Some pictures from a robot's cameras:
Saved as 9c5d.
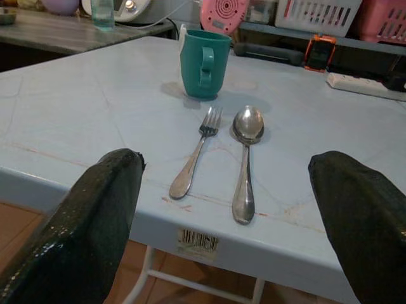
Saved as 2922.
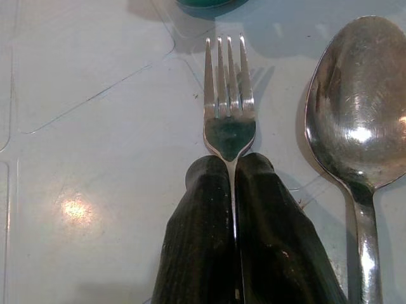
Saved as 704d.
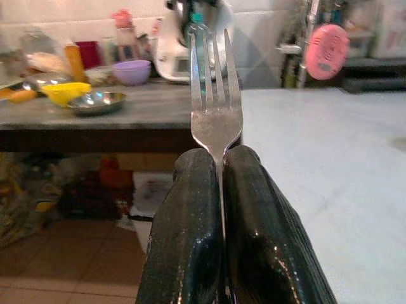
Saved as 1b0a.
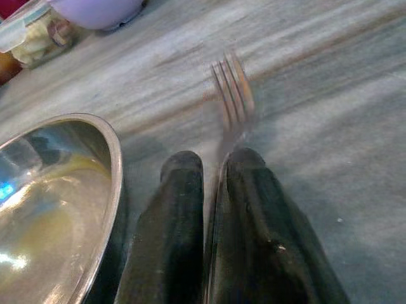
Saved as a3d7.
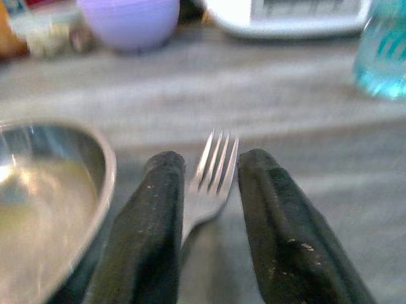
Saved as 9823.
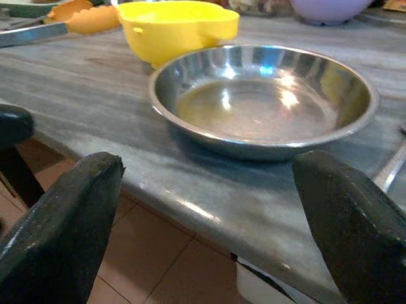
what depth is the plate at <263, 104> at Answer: The camera depth at the plate at <263, 104> is 217 millimetres.
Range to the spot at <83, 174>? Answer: The range from the camera to the spot at <83, 174> is 74 millimetres.
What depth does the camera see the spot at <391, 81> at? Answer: The camera sees the spot at <391, 81> at a depth of 235 millimetres.
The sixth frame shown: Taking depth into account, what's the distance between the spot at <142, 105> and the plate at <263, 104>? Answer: The plate at <263, 104> lies at a distance from the spot at <142, 105> of about 106 millimetres.
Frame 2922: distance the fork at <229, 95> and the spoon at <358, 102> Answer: The fork at <229, 95> and the spoon at <358, 102> sit about 55 millimetres from each other.
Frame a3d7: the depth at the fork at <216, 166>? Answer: Measured from the camera, the fork at <216, 166> is 159 millimetres away.
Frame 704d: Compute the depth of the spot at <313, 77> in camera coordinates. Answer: The spot at <313, 77> lies at roughly 790 millimetres from the camera.
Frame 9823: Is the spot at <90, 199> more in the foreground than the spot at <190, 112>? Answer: yes
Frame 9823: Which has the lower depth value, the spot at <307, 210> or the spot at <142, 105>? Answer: Of the two, the spot at <307, 210> and the spot at <142, 105>, the one nearest the camera is the spot at <307, 210>.
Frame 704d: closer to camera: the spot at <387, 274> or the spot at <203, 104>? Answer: In the comparison between the spot at <387, 274> and the spot at <203, 104>, the closer to the camera is the spot at <203, 104>.
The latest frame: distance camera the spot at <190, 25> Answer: The range from the camera to the spot at <190, 25> is 229 millimetres.
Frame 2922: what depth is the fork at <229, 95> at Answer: Seen from the camera, the fork at <229, 95> lies at a depth of 122 millimetres.
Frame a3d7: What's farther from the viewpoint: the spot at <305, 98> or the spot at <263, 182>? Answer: Of the spot at <305, 98> and the spot at <263, 182>, the one farther from the camera is the spot at <305, 98>.
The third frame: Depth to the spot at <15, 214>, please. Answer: Along the camera's viewing axis, the spot at <15, 214> is 1194 millimetres out.
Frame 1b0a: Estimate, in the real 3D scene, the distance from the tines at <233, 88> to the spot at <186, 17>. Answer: The distance of the tines at <233, 88> from the spot at <186, 17> is about 147 millimetres.
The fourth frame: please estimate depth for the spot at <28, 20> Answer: Looking through the camera, the spot at <28, 20> is about 334 millimetres away.
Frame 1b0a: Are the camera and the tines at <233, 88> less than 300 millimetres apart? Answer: yes
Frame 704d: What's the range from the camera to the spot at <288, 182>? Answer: The spot at <288, 182> appears at a camera distance of 340 millimetres.
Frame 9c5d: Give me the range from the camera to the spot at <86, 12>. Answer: The spot at <86, 12> is at a depth of 1038 millimetres.
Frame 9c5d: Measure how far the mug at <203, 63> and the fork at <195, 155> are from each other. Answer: Measured in 3D, the distance from the mug at <203, 63> to the fork at <195, 155> is 148 millimetres.
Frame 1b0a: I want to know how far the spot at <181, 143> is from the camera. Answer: The range from the camera to the spot at <181, 143> is 138 millimetres.
